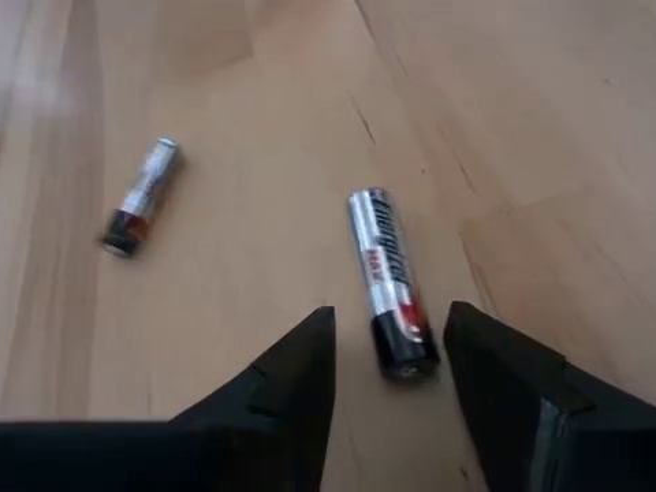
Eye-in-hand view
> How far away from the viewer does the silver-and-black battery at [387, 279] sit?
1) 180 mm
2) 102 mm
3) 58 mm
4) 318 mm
2)
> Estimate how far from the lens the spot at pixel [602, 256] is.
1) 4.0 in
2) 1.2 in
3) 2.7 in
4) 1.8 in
1)
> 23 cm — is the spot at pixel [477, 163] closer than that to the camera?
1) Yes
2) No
1)
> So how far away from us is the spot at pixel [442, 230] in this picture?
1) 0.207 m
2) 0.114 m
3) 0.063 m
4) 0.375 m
2)
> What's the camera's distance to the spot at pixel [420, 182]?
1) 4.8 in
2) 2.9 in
1)
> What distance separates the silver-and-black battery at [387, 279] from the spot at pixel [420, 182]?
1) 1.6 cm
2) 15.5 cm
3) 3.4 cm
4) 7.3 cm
3)
